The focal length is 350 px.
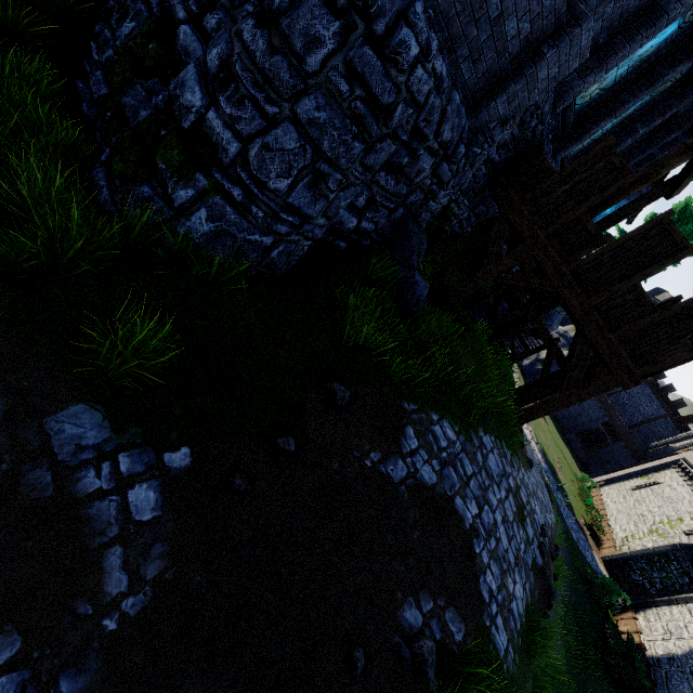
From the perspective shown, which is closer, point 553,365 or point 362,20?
point 362,20

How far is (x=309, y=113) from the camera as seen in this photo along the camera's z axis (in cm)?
393

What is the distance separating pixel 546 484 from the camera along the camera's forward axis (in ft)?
43.2

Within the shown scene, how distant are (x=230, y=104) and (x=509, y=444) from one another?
7.68 metres

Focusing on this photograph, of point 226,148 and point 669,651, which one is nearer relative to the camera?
point 226,148

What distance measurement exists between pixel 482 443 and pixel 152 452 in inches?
219

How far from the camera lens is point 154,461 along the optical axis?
10.5 ft

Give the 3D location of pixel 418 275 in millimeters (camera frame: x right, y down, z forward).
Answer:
(1533, -1510, 7375)

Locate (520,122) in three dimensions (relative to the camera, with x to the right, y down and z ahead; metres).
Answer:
(3.70, -4.75, 7.37)

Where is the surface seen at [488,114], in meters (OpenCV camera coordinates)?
(2.72, -4.43, 6.61)

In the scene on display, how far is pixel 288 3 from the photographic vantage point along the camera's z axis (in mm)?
3725

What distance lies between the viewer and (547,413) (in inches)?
352

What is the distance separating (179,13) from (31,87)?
7.14 ft

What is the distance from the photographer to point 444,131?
5.81 m

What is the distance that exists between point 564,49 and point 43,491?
931 cm

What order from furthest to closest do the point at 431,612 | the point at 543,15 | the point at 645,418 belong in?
the point at 645,418
the point at 543,15
the point at 431,612

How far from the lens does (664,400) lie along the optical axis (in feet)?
144

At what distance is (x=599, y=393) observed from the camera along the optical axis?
8.35m

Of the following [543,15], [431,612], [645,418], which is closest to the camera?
[431,612]

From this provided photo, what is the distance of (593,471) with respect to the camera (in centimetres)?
4128

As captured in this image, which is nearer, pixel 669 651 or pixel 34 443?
pixel 34 443

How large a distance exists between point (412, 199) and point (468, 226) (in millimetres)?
5485

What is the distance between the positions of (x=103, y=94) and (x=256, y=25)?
313cm
